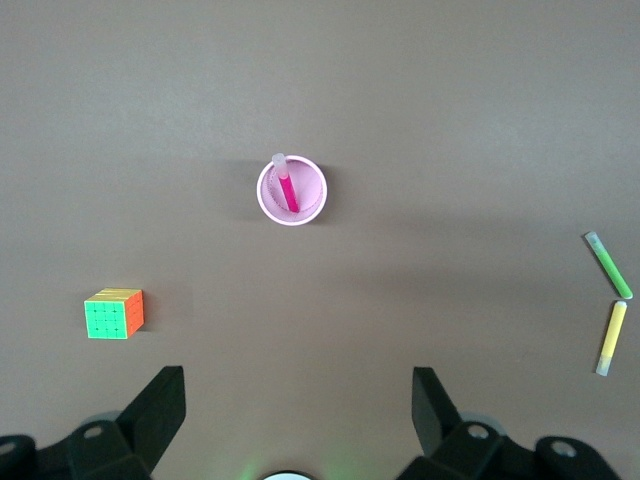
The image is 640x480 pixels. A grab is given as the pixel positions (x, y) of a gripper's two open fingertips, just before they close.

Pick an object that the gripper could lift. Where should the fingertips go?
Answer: [[95, 291], [137, 333]]

